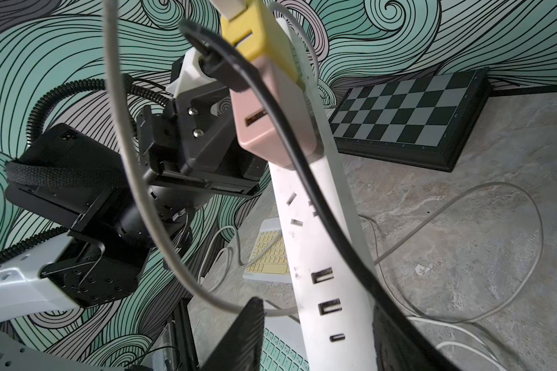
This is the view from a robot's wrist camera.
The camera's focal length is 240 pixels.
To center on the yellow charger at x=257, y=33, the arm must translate left.
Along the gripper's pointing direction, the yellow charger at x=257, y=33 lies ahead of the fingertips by 3 in.
